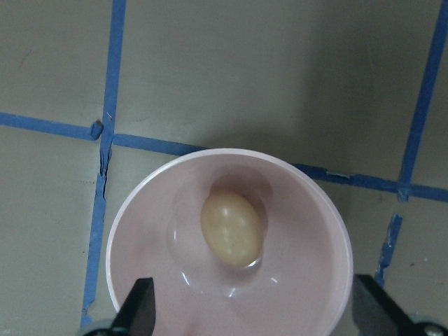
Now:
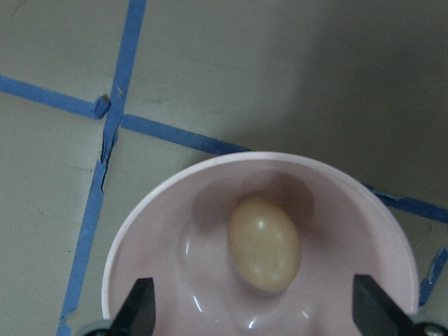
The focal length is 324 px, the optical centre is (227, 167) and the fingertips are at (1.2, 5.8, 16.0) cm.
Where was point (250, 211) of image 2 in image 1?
[217, 202]
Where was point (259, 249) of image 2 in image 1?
[227, 233]
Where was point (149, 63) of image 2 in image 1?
[130, 90]
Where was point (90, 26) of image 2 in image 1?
[80, 66]
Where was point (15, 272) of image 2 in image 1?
[42, 275]
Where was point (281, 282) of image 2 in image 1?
[248, 257]
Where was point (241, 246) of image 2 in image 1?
[214, 231]
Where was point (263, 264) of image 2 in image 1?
[232, 245]
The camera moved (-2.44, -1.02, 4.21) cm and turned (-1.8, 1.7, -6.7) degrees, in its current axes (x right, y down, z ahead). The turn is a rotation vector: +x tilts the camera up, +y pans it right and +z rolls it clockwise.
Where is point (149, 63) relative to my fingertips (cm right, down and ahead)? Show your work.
Match in image 1: (130, 90)
Lens distortion: small
With the camera's turn undone = (130, 90) rotated by (1.8, -1.7, 6.7) degrees = (129, 67)
Disparity in x = 129 - 149 = -20 px
Pixels from centre = 129 - 227 = -98 px
Depth = (focal length · move right - pixels from centre · move ahead) / disparity = (324 · (-2.44) - (-98) · 4.21) / (-20) = (-790.56 - (-412.58)) / (-20) = -377.98 / (-20) = 18.9 cm
Right of the camera = (x - centre x) · depth / focal length = (149 - 227) · 18.9 / 324 = -4.5 cm
Down from the camera = (y - centre y) · depth / focal length = (63 - 167) · 18.9 / 324 = -6.1 cm
Offset = (right, down, depth) - fingertips = (-4.5, -6.1, 18.9) - (1.2, 5.8, 16.0) = (-5.7, -11.9, 2.9) cm
Between the fingers? no
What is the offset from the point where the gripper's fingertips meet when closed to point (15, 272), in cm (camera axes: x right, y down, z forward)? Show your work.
Match in image 1: (42, 275)
Lens distortion: small
With the camera's turn undone = (42, 275) rotated by (1.8, -1.7, 6.7) degrees = (20, 243)
Disparity in y = 243 - 272 = -29 px
Pixels from centre = 243 - 167 = 76 px
Depth = (focal length · move down - pixels from centre · move ahead) / disparity = (324 · (-1.02) - 76 · 4.21) / (-29) = (-330.48 - 319.96) / (-29) = -650.44 / (-29) = 22.4 cm
Right of the camera = (x - centre x) · depth / focal length = (15 - 227) · 22.4 / 324 = -14.7 cm
Down from the camera = (y - centre y) · depth / focal length = (272 - 167) · 22.4 / 324 = 7.3 cm
Offset = (right, down, depth) - fingertips = (-14.7, 7.3, 22.4) - (1.2, 5.8, 16.0) = (-15.9, 1.5, 6.4) cm
Between the fingers? no
